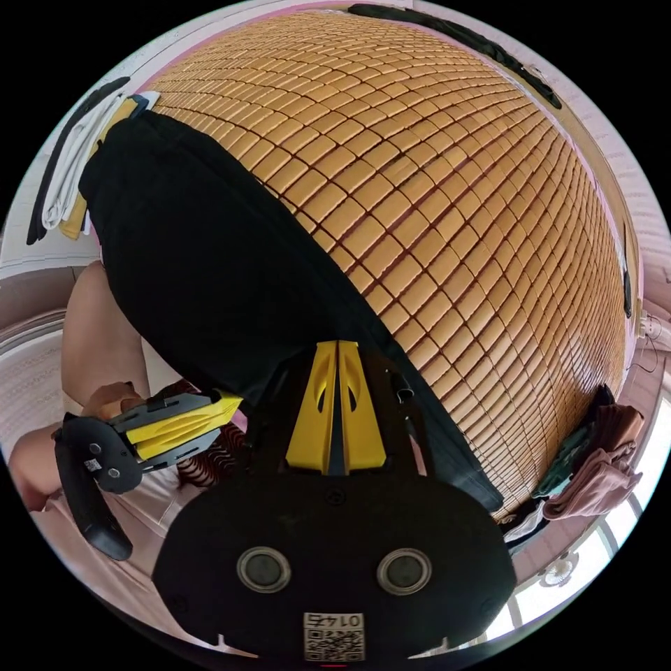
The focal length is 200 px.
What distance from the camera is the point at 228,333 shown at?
149mm

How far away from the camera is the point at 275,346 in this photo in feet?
0.509

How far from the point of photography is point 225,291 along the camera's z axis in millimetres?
141

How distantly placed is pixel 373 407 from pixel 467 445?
0.226 m

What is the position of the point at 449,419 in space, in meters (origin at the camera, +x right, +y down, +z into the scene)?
(0.123, 0.085, 0.186)

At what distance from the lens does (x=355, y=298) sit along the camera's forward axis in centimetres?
15.3

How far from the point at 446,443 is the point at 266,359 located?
0.220m

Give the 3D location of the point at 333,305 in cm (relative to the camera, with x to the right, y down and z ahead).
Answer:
(-0.3, -2.8, 15.2)

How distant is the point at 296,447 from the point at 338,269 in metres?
0.126

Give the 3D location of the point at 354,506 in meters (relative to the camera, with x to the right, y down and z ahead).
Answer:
(0.004, 0.043, 0.041)

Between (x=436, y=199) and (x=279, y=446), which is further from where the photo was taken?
(x=436, y=199)

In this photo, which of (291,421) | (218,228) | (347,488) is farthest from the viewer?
(218,228)

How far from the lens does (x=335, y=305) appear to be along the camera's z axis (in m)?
0.152

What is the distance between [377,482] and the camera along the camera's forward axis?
46 mm

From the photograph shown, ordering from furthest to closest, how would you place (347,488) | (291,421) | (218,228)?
(218,228) > (291,421) > (347,488)

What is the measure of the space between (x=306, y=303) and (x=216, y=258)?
3.32 inches

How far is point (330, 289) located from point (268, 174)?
4.59 inches

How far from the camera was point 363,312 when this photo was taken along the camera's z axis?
0.156 meters

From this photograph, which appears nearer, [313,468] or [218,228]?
[313,468]

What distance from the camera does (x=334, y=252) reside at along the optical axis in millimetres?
146

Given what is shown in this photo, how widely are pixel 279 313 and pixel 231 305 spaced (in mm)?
42

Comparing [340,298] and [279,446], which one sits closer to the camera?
[279,446]

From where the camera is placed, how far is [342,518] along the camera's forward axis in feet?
0.125
